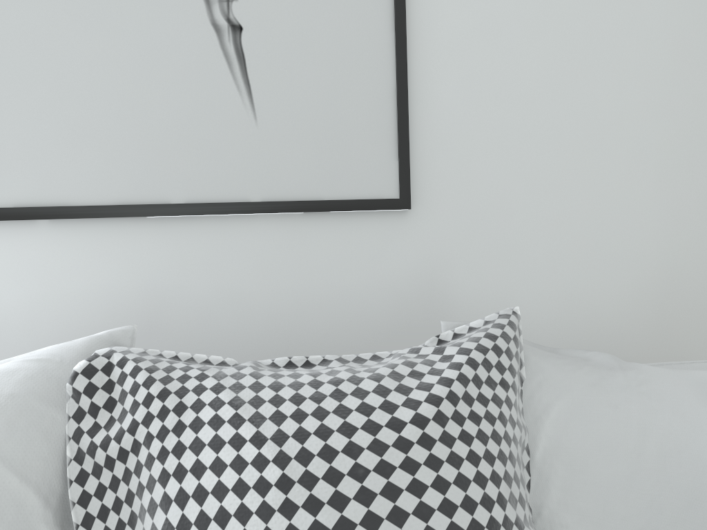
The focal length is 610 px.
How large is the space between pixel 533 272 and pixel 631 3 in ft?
1.85

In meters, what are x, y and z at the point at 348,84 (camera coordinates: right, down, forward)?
(-0.01, -0.31, 1.06)

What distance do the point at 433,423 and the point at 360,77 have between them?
661 millimetres

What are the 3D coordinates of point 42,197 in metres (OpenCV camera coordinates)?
(-0.48, -0.10, 0.94)

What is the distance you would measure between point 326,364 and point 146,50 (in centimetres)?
59

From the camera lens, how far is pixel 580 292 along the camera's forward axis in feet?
3.96

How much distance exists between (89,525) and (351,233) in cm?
63

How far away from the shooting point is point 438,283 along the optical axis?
1.13m

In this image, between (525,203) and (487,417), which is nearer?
(487,417)

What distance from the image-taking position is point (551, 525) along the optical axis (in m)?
0.67

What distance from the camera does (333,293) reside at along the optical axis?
108 centimetres

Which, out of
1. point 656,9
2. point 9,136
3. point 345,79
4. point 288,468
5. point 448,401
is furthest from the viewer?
point 656,9

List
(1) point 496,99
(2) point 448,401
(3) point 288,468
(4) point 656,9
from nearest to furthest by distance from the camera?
(3) point 288,468
(2) point 448,401
(1) point 496,99
(4) point 656,9

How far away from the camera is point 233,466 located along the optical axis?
570mm

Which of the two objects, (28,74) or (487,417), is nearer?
(487,417)

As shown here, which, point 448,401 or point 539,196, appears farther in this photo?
point 539,196

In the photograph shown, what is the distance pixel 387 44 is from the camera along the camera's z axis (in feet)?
3.51

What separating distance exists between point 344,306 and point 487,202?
334 mm

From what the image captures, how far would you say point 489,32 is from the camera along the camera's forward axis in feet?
3.69

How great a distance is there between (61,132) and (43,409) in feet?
1.63

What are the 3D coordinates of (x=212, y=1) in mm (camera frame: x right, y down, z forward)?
(-229, -428, 992)

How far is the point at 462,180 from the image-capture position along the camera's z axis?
113 centimetres

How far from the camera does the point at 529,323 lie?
1181 millimetres
